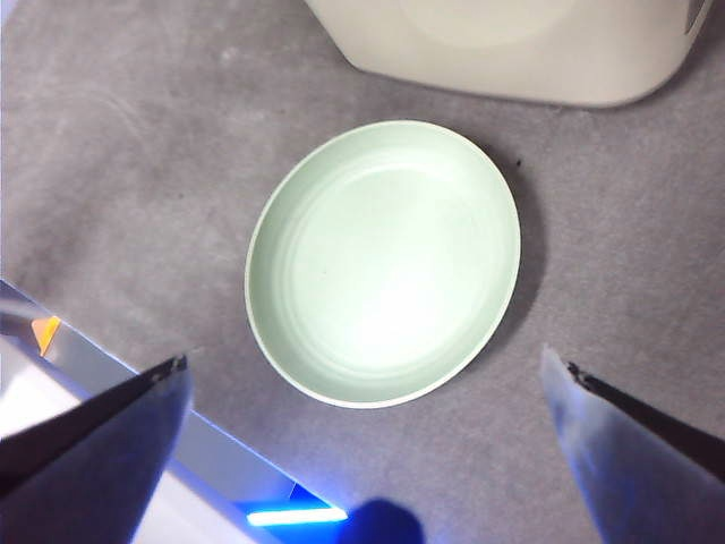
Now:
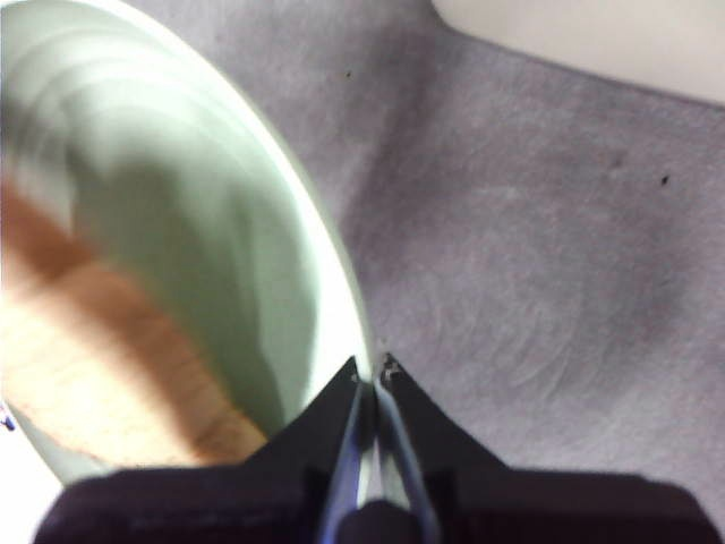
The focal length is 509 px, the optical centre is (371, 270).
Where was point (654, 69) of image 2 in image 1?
[491, 80]
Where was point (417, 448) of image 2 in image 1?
on the gripper
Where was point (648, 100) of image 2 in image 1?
[498, 106]
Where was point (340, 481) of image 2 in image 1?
on the gripper
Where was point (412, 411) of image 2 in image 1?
on the gripper
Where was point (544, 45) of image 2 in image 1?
[416, 71]
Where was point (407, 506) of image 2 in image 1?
on the gripper
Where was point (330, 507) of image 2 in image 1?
on the gripper
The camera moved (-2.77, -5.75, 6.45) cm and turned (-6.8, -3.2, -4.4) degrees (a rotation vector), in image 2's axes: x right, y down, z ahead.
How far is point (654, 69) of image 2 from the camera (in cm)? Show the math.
Same point in image 1: (491, 80)
Lens distortion: small
Without the rotation = (491, 80) rotated by (6.8, 3.2, 4.4) degrees = (547, 16)
Shift in x = 547 - 654 = -107 px
Pixels from centre = 547 - 371 = 176 px
Depth = (focal length · move right - pixels from centre · move ahead) / shift = (509 · (-2.77) - 176 · 6.45) / (-107) = (-1409.93 - 1135.2) / (-107) = -2545.13 / (-107) = 23.8 cm
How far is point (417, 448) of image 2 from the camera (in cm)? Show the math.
Same point in image 1: it moves with the camera, so can't triangulate
Depth ≈ 8.6 cm
